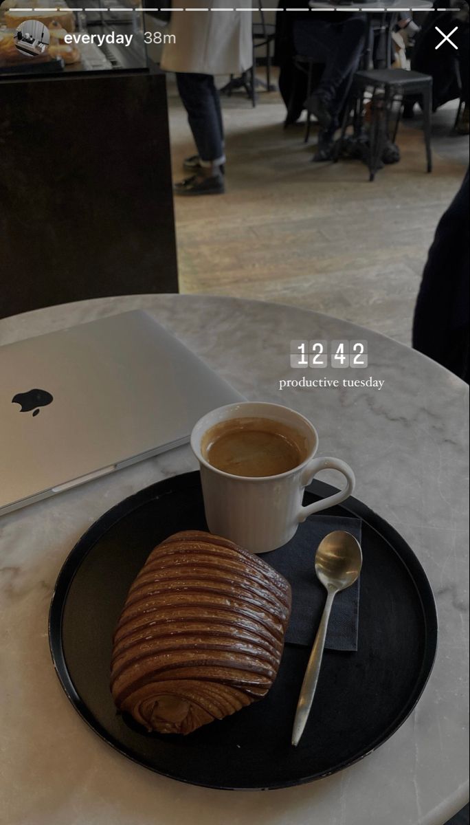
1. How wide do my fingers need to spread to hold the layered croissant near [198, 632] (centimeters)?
Around 9.4 centimeters across.
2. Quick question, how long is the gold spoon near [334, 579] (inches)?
It comes to about 5.6 inches.
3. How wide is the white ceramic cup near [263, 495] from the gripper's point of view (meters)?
Around 0.095 meters, I'd say.
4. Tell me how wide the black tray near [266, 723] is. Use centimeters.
I'd say 22.9 centimeters.
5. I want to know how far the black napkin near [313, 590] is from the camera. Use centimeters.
Its depth is about 60.2 centimeters.
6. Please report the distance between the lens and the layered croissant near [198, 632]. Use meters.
The layered croissant near [198, 632] sits about 0.515 meters away.
